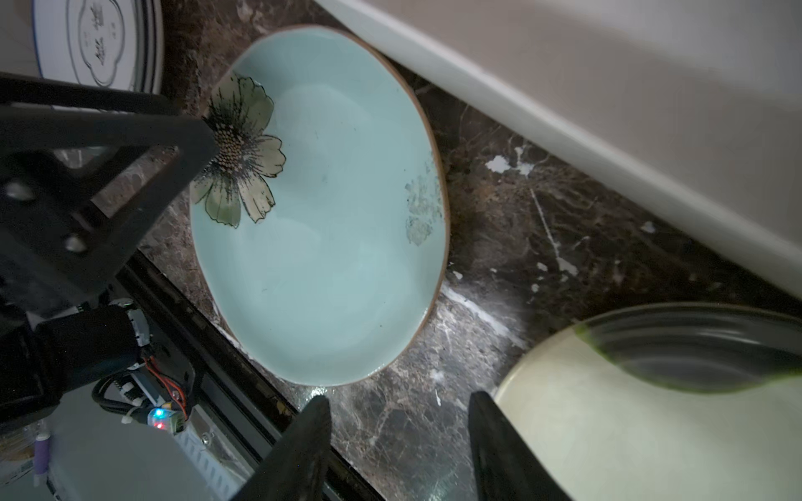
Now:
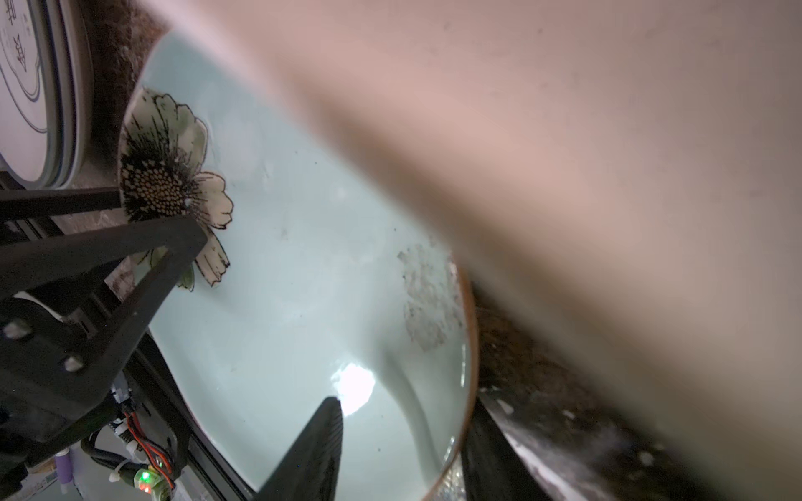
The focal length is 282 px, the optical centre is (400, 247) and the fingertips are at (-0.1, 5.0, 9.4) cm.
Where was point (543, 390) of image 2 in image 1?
[479, 258]
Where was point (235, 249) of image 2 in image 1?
[281, 193]
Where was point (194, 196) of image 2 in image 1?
[252, 153]
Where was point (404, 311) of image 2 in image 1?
[405, 224]
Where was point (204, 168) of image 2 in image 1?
[265, 132]
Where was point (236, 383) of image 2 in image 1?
[267, 303]
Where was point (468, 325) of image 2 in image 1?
[445, 215]
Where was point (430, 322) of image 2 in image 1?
[423, 224]
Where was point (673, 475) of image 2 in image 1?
[548, 294]
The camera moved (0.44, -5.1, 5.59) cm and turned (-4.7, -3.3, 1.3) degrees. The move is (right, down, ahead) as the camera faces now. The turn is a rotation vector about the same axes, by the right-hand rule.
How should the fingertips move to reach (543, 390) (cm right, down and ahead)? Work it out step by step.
In image 1: (479, 258)
Lens distortion: small
Corrected for the turn = (479, 258) rotated by (4.7, 3.3, -1.3) degrees = (497, 233)
Disparity in y = 233 - 390 = -157 px
Pixels from centre = 233 - 247 = -14 px
Depth = (focal length * move down - pixels from centre * move ahead) / disparity = (282 * (-5.1) - (-14) * 5.59) / (-157) = (-1438.2 - (-78.26)) / (-157) = -1359.94 / (-157) = 8.7 cm
Right of the camera ~ 4.4 cm
Down from the camera ~ 4.1 cm
From the fingertips = (right, down, depth) - fingertips = (4.4, 4.1, 8.7) - (-0.1, 5.0, 9.4) = (4.5, -0.9, -0.7) cm
Would closing now pinch that exact spot? maybe
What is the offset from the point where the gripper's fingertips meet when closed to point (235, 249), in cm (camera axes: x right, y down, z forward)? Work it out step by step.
In image 1: (281, 193)
Lens distortion: small
Corrected for the turn = (281, 193) rotated by (4.7, 3.3, -1.3) degrees = (296, 173)
Disparity in y = 173 - 249 = -76 px
Pixels from centre = 173 - 247 = -74 px
Depth = (focal length * move down - pixels from centre * move ahead) / disparity = (282 * (-5.1) - (-74) * 5.59) / (-76) = (-1438.2 - (-413.66)) / (-76) = -1024.54 / (-76) = 13.5 cm
Right of the camera = (x - centre x) * depth / focal length = (235 - 400) * 13.5 / 282 = -7.9 cm
Down from the camera = (y - centre y) * depth / focal length = (249 - 247) * 13.5 / 282 = 0.1 cm
From the fingertips = (right, down, depth) - fingertips = (-7.9, 0.1, 13.5) - (-0.1, 5.0, 9.4) = (-7.8, -4.9, 4.1) cm
Would closing now pinch that exact spot? no
